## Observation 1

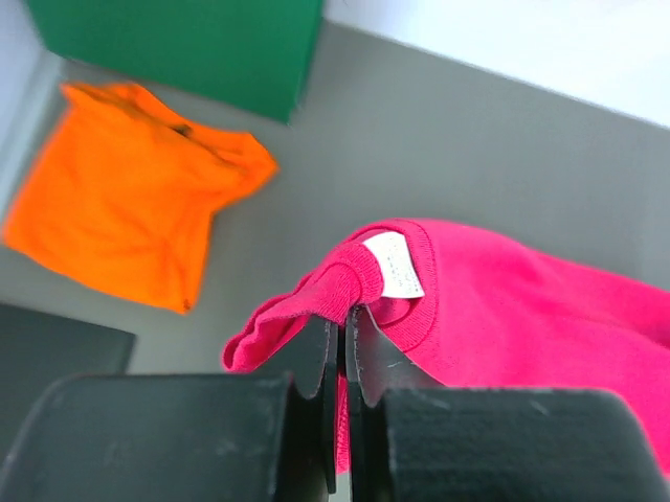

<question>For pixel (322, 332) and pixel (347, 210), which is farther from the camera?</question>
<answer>pixel (347, 210)</answer>
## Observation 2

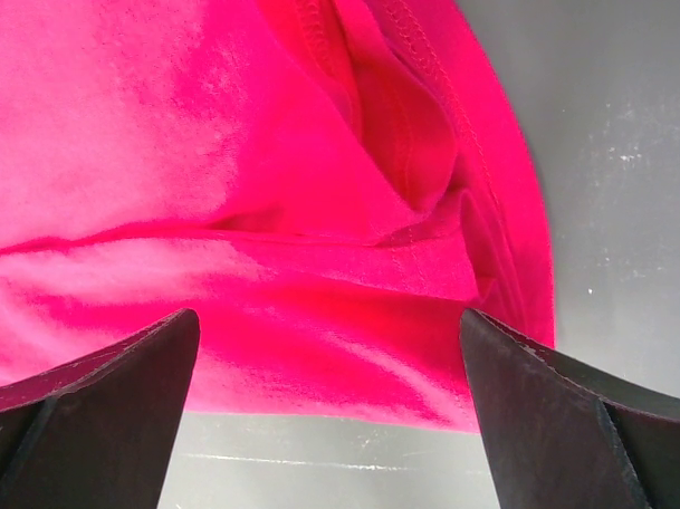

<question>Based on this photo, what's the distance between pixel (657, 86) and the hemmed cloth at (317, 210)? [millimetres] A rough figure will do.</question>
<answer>104</answer>
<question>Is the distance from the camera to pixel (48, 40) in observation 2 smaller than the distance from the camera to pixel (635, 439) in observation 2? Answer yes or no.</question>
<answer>No</answer>
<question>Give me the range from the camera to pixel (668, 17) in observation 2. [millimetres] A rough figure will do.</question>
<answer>111</answer>
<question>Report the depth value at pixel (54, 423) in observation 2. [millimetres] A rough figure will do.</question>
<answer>72</answer>
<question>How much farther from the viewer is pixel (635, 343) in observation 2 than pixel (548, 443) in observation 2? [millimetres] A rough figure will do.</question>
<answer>66</answer>
